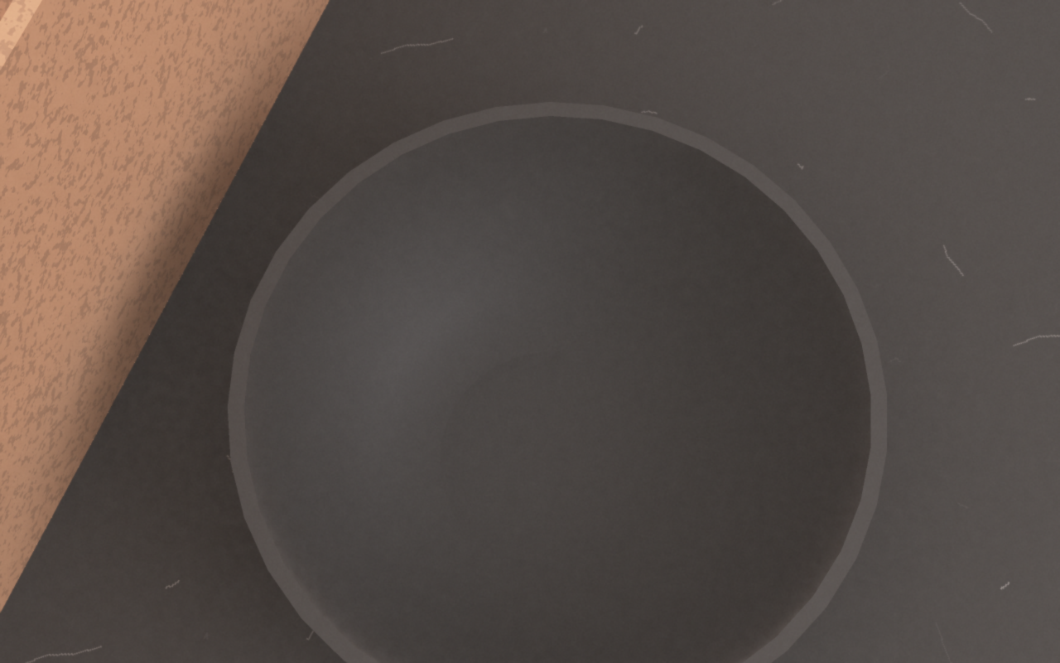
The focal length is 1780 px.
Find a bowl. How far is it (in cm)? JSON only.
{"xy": [557, 400], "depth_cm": 37.1}
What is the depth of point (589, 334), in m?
0.38
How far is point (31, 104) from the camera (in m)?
0.28
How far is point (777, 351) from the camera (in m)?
0.36
